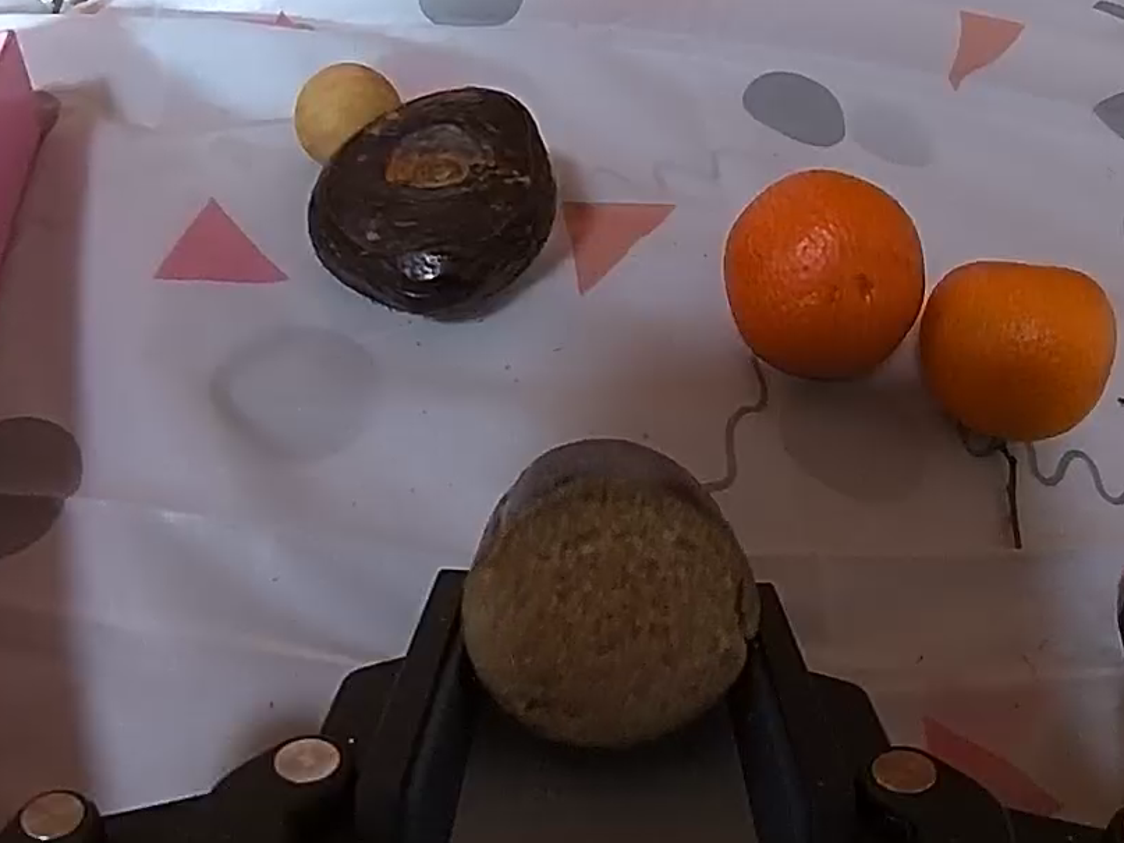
Q: Could you tell me the width of the dark wrinkled fruit near (435, 208)? Measure in centimeters. Return JSON.
A: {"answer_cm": 4.7}
Q: Range to the dark wrinkled fruit near (435, 208)? Measure in centimeters. Return JSON.
A: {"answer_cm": 15.0}
